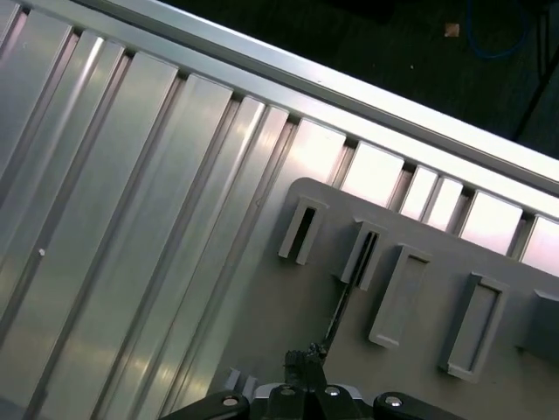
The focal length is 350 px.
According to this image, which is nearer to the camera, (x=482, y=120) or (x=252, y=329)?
(x=252, y=329)

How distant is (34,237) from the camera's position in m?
0.22

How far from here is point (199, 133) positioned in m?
0.22

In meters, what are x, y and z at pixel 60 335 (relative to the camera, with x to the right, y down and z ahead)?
(-0.138, 0.076, 0.216)

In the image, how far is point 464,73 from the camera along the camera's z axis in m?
1.03

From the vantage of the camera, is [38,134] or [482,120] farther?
[482,120]

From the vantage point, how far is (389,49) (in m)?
1.04

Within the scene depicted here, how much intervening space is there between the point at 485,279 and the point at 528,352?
0.169 feet

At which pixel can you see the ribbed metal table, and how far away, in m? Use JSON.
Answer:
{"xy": [106, 218], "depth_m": 0.219}

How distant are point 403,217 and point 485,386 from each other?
11.0 centimetres

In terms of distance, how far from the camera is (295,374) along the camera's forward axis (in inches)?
5.49

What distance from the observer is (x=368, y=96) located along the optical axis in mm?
218

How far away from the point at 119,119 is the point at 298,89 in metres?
0.12

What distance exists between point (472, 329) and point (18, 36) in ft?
1.11

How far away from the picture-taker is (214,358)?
0.696 feet

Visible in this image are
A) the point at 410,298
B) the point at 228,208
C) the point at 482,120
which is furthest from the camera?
the point at 482,120

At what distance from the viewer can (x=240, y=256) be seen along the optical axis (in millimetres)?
216

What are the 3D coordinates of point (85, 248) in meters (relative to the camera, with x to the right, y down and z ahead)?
(-0.123, 0.021, 0.218)
